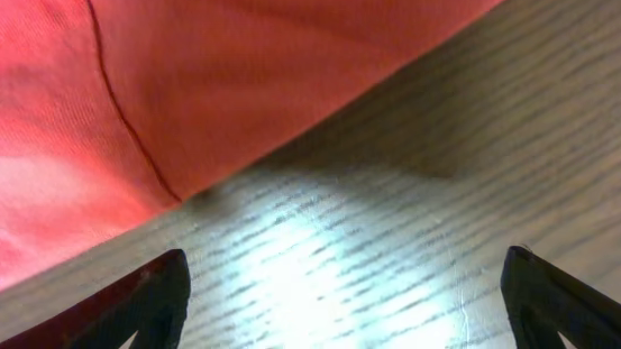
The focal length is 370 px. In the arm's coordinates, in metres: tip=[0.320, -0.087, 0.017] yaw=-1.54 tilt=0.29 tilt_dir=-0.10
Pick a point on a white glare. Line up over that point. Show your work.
White glare: at (317, 276)
Spot straight below the gripper: (339, 235)
Gap right in the picture ≈ -0.007 m
Gap up in the picture ≈ -0.015 m
Picture right, in the arm's axes = (cos(yaw), sin(yaw)) = (cos(-1.54), sin(-1.54)) = (0.031, -1.000)
Picture up, in the arm's axes = (-sin(yaw), cos(yaw)) = (1.000, 0.031)
Move = gap right × picture right + gap up × picture up = -0.007 × (0.031, -1.000) + (-0.015) × (1.000, 0.031) = (-0.015, 0.007) m
New position = tip + move = (0.320, -0.087) + (-0.015, 0.007) = (0.305, -0.080) m
Distance to move = √((-0.015)² + 0.007²) = 0.017 m
Lined up to begin with (within 0.02 m)? 0.017 < 0.02, so yes
